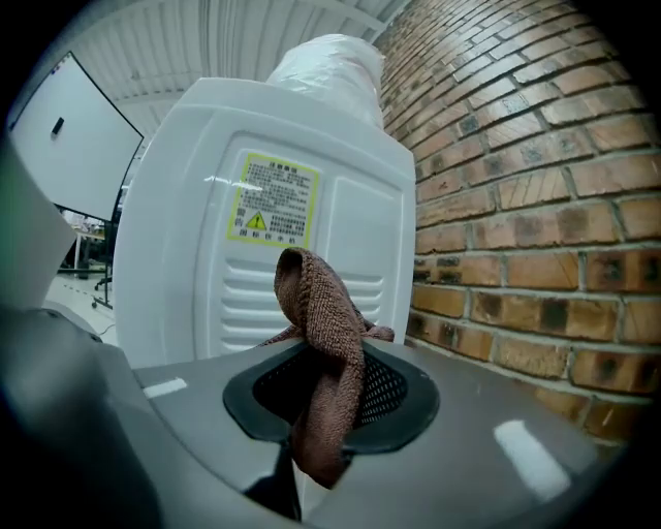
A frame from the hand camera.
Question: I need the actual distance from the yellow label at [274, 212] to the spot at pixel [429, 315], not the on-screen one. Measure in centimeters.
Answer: I get 32.3 centimeters.

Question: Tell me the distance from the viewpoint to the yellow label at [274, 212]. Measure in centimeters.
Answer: I'd estimate 10.5 centimeters.

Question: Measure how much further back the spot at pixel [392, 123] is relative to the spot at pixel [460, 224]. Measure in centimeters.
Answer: It's 18.2 centimeters farther away.

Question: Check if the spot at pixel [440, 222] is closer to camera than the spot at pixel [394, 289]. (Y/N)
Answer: N.

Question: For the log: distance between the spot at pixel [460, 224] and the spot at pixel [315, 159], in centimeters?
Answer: I get 27.6 centimeters.

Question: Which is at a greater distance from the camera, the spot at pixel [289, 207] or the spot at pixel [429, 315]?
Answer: The farther one is the spot at pixel [429, 315].

